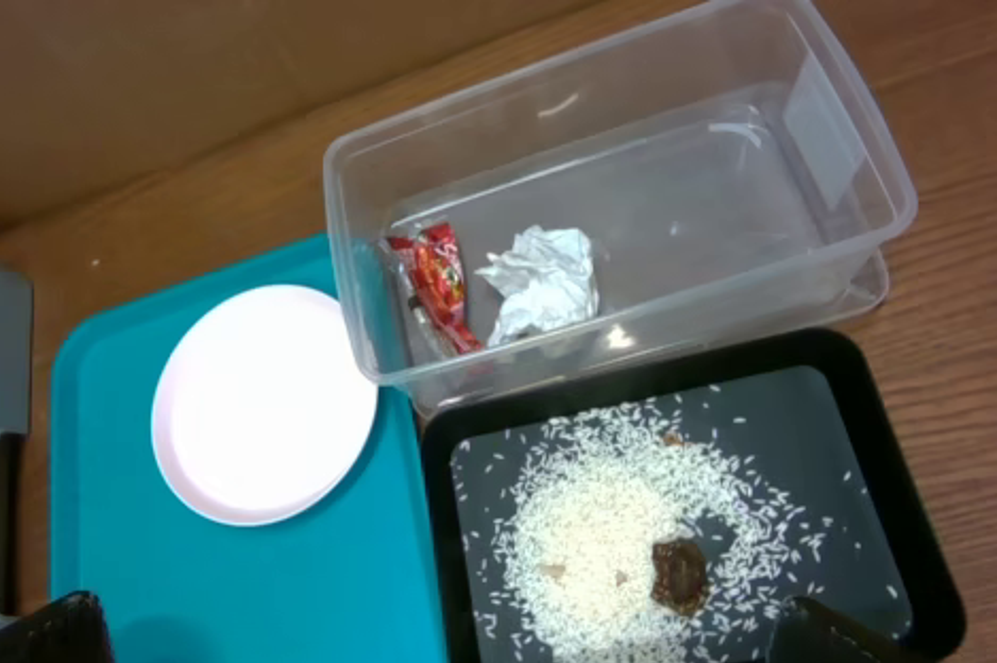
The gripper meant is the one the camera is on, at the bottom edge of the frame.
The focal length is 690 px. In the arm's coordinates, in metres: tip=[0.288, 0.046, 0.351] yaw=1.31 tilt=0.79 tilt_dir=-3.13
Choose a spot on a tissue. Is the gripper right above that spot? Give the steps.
Tissue: pixel (538, 275)
Where the gripper would land: (586, 616)
Error right in the picture ≈ -0.016 m
Error up in the picture ≈ 0.210 m
Picture right, in the arm's axes = (cos(yaw), sin(yaw)) = (cos(1.31), sin(1.31)) = (0.258, 0.966)
Picture up, in the arm's axes = (-sin(yaw), cos(yaw)) = (-0.966, 0.258)
Move = error right · picture right + error up · picture up = -0.016 · (0.258, 0.966) + 0.210 · (-0.966, 0.258) = (-0.207, 0.039) m
Target = tip + move = (0.288, 0.046) + (-0.207, 0.039) = (0.081, 0.085) m
Length of the move = √((-0.207)² + 0.039²) = 0.211 m
Lined up (within 0.02 m)? 0.211 ≥ 0.02, so no
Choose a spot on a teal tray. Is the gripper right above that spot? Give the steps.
Teal tray: pixel (279, 615)
Where the gripper would land: (586, 616)
Error right in the picture ≈ -0.210 m
Error up in the picture ≈ -0.002 m
Picture right, in the arm's axes = (cos(yaw), sin(yaw)) = (cos(1.31), sin(1.31)) = (0.258, 0.966)
Picture up, in the arm's axes = (-sin(yaw), cos(yaw)) = (-0.966, 0.258)
Move = error right · picture right + error up · picture up = -0.210 · (0.258, 0.966) + (-0.002) · (-0.966, 0.258) = (-0.052, -0.203) m
Target = tip + move = (0.288, 0.046) + (-0.052, -0.203) = (0.236, -0.157) m
Length of the move = √((-0.052)² + (-0.203)²) = 0.210 m
Lined up (within 0.02 m)? 0.210 ≥ 0.02, so no
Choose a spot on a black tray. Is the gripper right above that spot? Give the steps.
Black tray: pixel (817, 432)
Where the gripper would land: (586, 616)
Error right in the picture ≈ 0.145 m
Error up in the picture ≈ 0.108 m
Picture right, in the arm's axes = (cos(yaw), sin(yaw)) = (cos(1.31), sin(1.31)) = (0.258, 0.966)
Picture up, in the arm's axes = (-sin(yaw), cos(yaw)) = (-0.966, 0.258)
Move = error right · picture right + error up · picture up = 0.145 · (0.258, 0.966) + 0.108 · (-0.966, 0.258) = (-0.067, 0.168) m
Target = tip + move = (0.288, 0.046) + (-0.067, 0.168) = (0.221, 0.214) m
Length of the move = √((-0.067)² + 0.168²) = 0.181 m
Lined up (within 0.02 m)? 0.181 ≥ 0.02, so no
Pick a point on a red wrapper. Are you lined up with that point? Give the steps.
Red wrapper: pixel (430, 253)
Where the gripper would land: (586, 616)
Error right in the picture ≈ -0.099 m
Error up in the picture ≈ 0.254 m
Picture right, in the arm's axes = (cos(yaw), sin(yaw)) = (cos(1.31), sin(1.31)) = (0.258, 0.966)
Picture up, in the arm's axes = (-sin(yaw), cos(yaw)) = (-0.966, 0.258)
Move = error right · picture right + error up · picture up = -0.099 · (0.258, 0.966) + 0.254 · (-0.966, 0.258) = (-0.271, -0.030) m
Target = tip + move = (0.288, 0.046) + (-0.271, -0.030) = (0.017, 0.016) m
Length of the move = √((-0.271)² + (-0.030)²) = 0.273 m
Lined up (within 0.02 m)? 0.273 ≥ 0.02, so no
